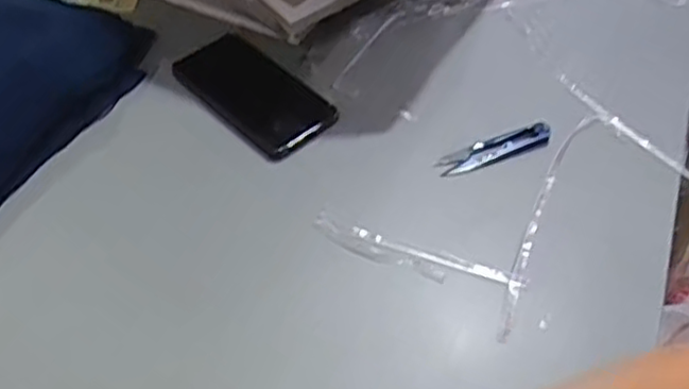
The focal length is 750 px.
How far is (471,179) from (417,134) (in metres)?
0.066

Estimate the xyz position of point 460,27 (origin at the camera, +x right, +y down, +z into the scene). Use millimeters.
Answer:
(117, -169, 752)

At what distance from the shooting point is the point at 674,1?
0.769 meters

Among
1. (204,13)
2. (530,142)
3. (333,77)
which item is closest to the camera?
(530,142)

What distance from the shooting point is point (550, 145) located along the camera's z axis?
2.034ft

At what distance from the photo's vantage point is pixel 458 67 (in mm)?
734

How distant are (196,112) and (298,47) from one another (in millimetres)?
127

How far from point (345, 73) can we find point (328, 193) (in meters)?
0.125

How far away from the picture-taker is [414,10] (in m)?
0.769

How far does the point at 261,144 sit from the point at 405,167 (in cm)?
12.7

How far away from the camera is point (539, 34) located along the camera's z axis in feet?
2.443

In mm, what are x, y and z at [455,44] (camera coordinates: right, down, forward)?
(112, -150, 745)

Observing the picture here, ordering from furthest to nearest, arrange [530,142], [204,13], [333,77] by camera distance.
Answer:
[204,13] → [333,77] → [530,142]

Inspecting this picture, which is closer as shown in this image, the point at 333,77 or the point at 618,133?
the point at 618,133

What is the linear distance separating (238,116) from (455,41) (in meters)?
0.235

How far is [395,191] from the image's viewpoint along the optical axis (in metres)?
0.642

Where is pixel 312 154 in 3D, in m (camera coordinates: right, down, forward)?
(-0.027, -0.034, 0.647)

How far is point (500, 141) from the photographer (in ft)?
2.088

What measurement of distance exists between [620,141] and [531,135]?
0.080m

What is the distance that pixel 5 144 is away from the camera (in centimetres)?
65.3

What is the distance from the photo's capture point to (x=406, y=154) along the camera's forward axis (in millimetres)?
642

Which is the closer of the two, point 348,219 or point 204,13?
point 348,219
